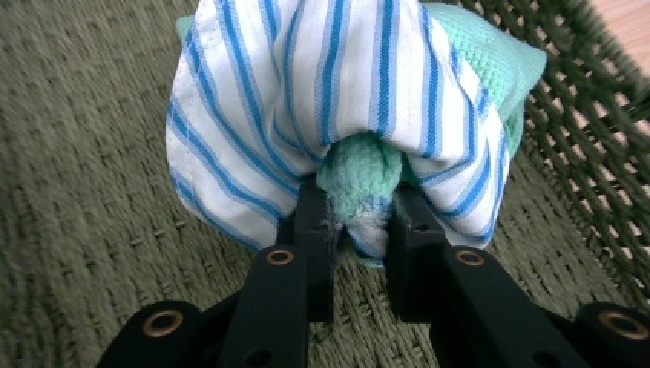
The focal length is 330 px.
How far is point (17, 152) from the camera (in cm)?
16.2
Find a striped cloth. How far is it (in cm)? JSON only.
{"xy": [305, 72], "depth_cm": 7.8}
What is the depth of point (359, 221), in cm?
9.0
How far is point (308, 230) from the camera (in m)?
0.08
